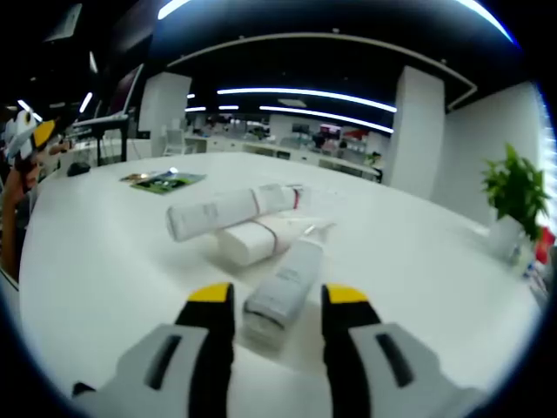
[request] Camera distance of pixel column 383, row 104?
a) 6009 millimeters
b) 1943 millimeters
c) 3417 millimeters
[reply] c)
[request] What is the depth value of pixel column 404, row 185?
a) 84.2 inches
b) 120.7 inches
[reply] a)
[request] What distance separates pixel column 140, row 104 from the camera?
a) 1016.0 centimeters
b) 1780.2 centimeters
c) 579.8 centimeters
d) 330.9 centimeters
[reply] d)
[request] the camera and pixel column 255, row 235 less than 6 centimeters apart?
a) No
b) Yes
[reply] a)
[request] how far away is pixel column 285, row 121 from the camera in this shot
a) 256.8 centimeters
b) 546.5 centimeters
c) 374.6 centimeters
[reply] b)
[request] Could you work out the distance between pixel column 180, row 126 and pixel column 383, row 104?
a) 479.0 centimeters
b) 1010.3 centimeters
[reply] a)
